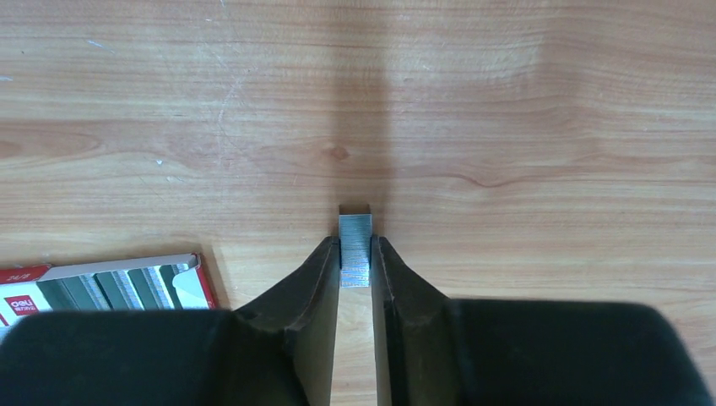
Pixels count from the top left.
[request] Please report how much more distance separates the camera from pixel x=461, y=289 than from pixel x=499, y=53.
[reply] 0.050m
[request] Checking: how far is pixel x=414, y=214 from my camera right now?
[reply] 0.146m
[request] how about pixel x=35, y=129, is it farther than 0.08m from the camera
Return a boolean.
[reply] true
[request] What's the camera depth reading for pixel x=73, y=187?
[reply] 0.133m
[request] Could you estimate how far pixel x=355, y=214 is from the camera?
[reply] 0.139m
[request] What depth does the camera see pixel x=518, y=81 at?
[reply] 0.122m
